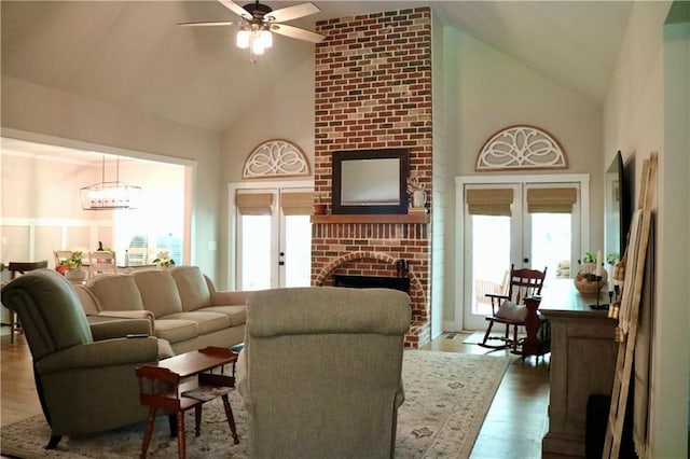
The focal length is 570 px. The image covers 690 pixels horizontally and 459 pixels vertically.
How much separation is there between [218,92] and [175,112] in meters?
0.64

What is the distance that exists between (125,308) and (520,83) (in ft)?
17.0

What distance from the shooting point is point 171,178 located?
33.0 feet

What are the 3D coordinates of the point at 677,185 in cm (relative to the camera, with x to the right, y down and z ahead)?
(147, -19, 251)

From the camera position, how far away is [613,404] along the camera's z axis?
2850 mm

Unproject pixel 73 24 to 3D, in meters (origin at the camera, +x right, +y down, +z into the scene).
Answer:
(-2.59, -1.96, 5.40)

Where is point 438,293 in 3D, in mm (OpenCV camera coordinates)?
(1156, 795, 7012)

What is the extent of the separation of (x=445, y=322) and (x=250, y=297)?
513 centimetres

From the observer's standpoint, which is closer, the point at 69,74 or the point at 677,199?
the point at 677,199

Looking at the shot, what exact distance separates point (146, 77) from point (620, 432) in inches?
237

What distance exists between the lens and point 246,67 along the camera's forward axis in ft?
24.6

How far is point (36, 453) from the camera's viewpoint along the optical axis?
329 cm

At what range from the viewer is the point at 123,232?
10.4 m

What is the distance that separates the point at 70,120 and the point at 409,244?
399cm

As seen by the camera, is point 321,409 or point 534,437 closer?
point 321,409

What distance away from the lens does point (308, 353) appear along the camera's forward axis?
2701mm

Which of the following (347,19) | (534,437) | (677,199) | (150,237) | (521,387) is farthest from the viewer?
(150,237)

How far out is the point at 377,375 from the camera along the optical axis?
2.78 metres

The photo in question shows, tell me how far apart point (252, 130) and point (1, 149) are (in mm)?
3834

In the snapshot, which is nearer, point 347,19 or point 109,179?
point 347,19

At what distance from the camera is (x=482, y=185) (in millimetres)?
7145

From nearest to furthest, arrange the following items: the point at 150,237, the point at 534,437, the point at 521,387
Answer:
the point at 534,437
the point at 521,387
the point at 150,237

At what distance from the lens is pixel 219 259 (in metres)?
8.54
